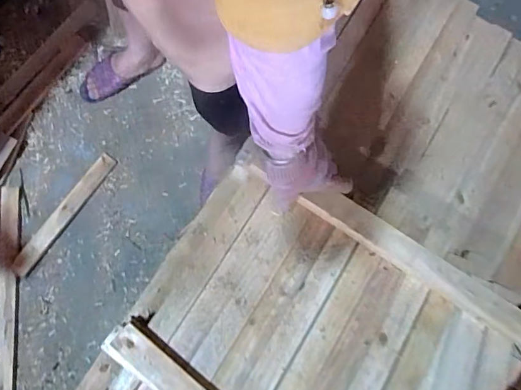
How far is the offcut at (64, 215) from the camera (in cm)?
102.5
